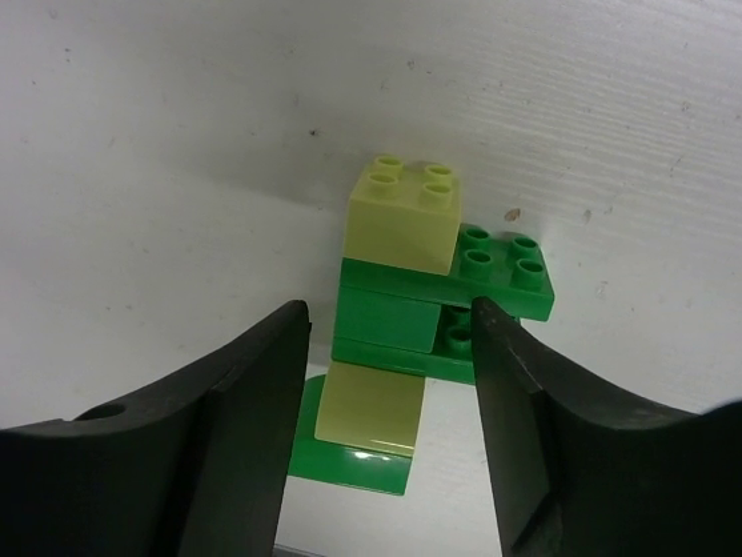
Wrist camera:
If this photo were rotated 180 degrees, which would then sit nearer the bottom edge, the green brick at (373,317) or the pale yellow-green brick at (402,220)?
the pale yellow-green brick

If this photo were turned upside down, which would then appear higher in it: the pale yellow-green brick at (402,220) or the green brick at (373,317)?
the green brick

